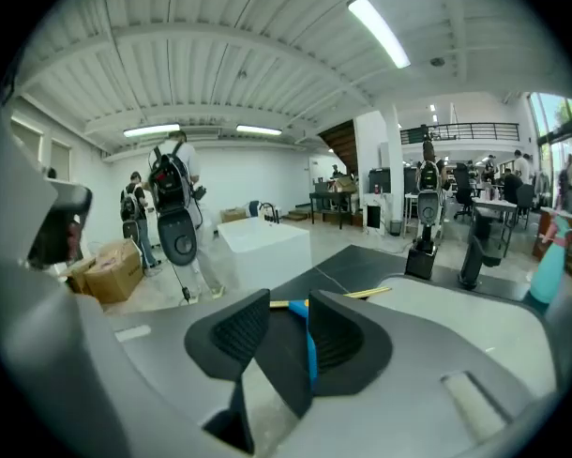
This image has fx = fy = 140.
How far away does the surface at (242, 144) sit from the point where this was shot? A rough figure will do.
3.8 m
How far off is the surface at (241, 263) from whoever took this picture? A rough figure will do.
1.1 m
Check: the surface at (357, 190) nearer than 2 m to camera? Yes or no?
no
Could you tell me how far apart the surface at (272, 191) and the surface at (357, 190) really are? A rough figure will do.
2.9 m
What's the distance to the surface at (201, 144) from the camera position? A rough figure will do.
3.2 m
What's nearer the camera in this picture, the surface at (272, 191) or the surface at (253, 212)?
the surface at (253, 212)
